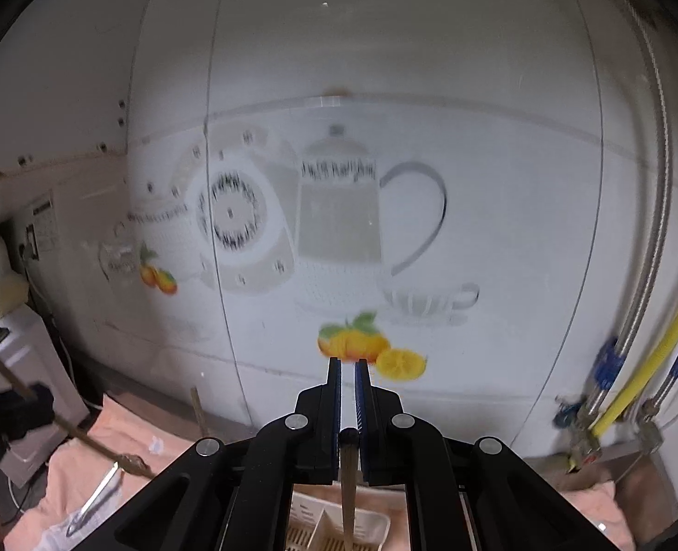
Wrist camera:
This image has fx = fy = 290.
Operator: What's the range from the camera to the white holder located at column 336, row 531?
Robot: 0.226 metres
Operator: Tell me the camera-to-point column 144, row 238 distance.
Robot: 0.259 metres
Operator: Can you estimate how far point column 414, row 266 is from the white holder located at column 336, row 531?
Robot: 0.305 metres
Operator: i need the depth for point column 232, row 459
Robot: 0.065 metres
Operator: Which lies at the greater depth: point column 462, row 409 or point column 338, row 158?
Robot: Point column 462, row 409
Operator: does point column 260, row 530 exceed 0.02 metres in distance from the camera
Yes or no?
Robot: Yes
